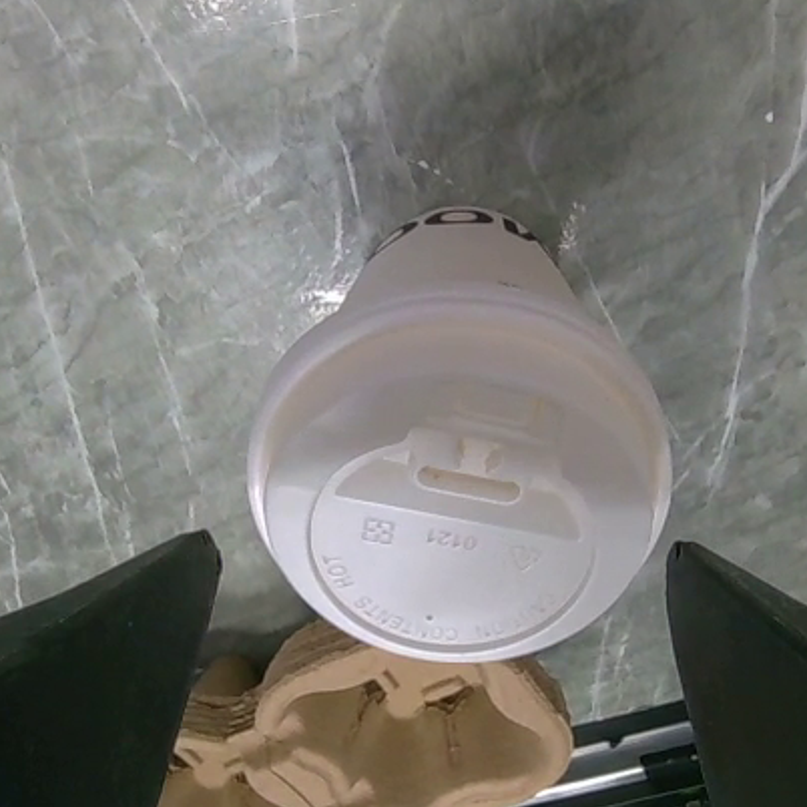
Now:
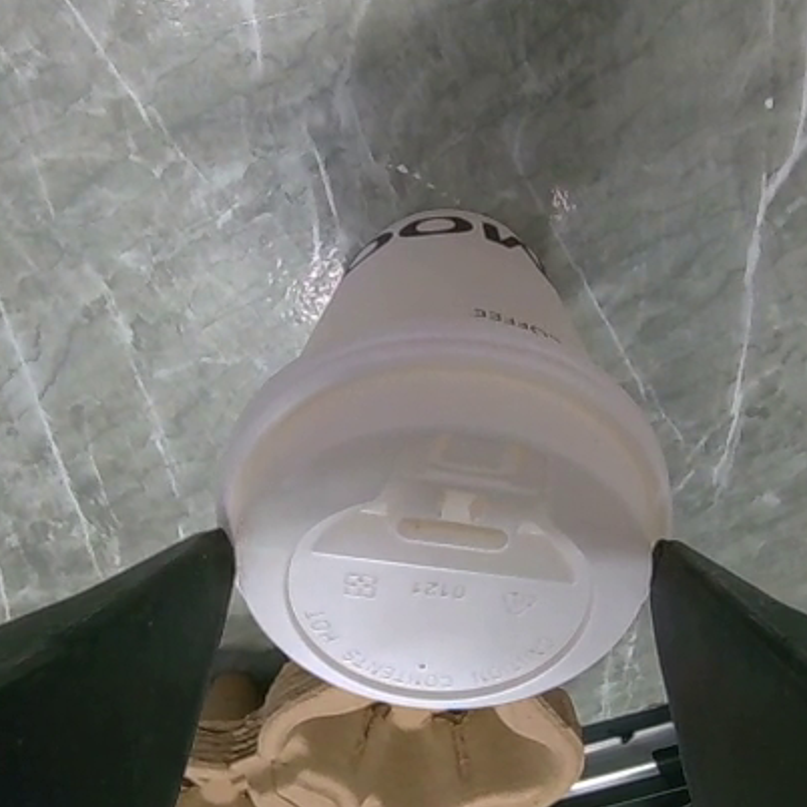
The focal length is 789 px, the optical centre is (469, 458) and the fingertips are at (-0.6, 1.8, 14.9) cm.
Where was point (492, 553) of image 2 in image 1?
[504, 505]
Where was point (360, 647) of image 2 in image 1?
[372, 595]
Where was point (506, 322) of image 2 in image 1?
[524, 291]
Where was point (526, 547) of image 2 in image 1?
[537, 501]
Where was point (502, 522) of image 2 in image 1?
[516, 475]
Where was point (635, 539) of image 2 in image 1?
[639, 494]
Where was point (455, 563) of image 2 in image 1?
[468, 514]
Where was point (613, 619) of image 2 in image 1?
[613, 576]
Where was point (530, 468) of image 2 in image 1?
[545, 420]
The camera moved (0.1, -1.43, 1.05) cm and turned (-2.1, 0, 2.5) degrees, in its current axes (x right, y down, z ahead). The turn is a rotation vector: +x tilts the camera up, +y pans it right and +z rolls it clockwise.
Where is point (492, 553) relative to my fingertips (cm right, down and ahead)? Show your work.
In image 1: (504, 505)
Lens distortion: small
Without the rotation = (504, 505) rotated by (2.1, 0, -2.5) degrees = (505, 474)
Disparity in y = 474 - 553 = -79 px
Pixels from centre = 474 - 458 = 16 px
Depth = (focal length * move down - pixels from centre * move ahead) / disparity = (789 * (-1.43) - 16 * 1.05) / (-79) = (-1128.27 - 16.8) / (-79) = -1145.07 / (-79) = 14.5 cm
Right of the camera = (x - centre x) * depth / focal length = (492 - 469) * 14.5 / 789 = 0.4 cm
Down from the camera = (y - centre y) * depth / focal length = (553 - 458) * 14.5 / 789 = 1.7 cm
Offset = (right, down, depth) - fingertips = (0.4, 1.7, 14.5) - (-0.6, 1.8, 14.9) = (1.0, -0.1, -0.4) cm
Would the fingertips close on that exact spot? yes
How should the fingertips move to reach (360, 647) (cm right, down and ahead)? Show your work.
In image 1: (372, 595)
Lens distortion: small
Without the rotation = (372, 595) rotated by (2.1, 0, -2.5) degrees = (378, 569)
Disparity in y = 569 - 647 = -78 px
Pixels from centre = 569 - 458 = 111 px
Depth = (focal length * move down - pixels from centre * move ahead) / disparity = (789 * (-1.43) - 111 * 1.05) / (-78) = (-1128.27 - 116.55) / (-78) = -1244.82 / (-78) = 16.0 cm
Right of the camera = (x - centre x) * depth / focal length = (360 - 469) * 16.0 / 789 = -2.2 cm
Down from the camera = (y - centre y) * depth / focal length = (647 - 458) * 16.0 / 789 = 3.8 cm
Offset = (right, down, depth) - fingertips = (-2.2, 3.8, 16.0) - (-0.6, 1.8, 14.9) = (-1.6, 2.0, 1.1) cm
Would the fingertips close on that exact spot? no
